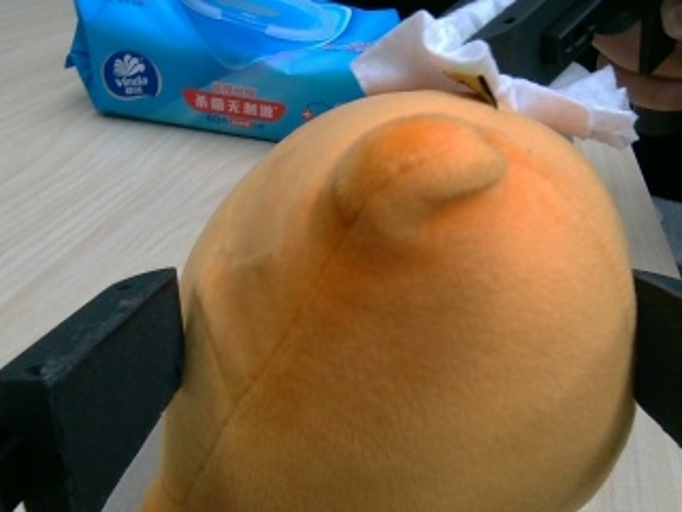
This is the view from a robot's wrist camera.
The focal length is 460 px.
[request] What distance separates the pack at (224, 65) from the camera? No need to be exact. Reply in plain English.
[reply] Roughly 266 mm.
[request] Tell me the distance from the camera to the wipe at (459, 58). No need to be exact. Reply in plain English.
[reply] Maybe 103 mm.
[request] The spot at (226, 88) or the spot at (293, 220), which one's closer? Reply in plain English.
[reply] That's the spot at (293, 220).
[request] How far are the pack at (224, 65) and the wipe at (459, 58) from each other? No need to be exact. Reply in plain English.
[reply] About 198 mm.
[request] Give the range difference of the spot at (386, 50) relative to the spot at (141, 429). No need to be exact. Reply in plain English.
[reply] The spot at (386, 50) sits 39 mm further back.
